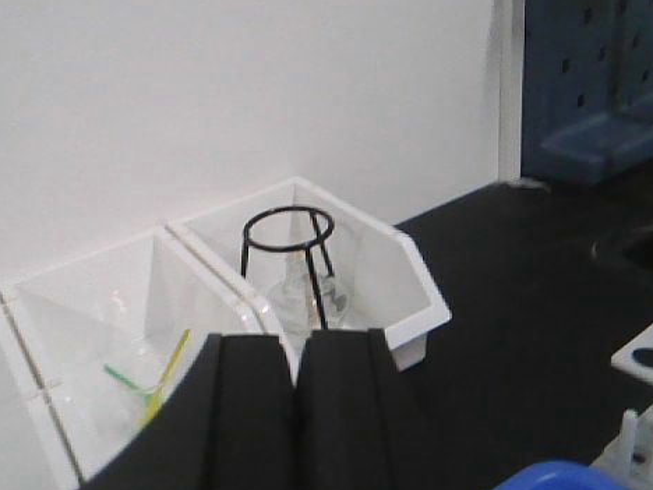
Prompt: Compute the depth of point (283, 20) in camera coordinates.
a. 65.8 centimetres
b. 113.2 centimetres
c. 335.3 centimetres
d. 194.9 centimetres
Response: a.

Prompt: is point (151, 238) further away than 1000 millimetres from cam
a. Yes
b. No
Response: b.

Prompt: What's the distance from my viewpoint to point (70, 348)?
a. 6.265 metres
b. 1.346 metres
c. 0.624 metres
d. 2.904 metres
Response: c.

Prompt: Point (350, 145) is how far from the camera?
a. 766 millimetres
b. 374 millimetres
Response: a.

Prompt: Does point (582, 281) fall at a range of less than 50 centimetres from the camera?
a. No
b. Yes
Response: a.

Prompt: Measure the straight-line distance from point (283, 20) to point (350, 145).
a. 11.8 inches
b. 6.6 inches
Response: b.

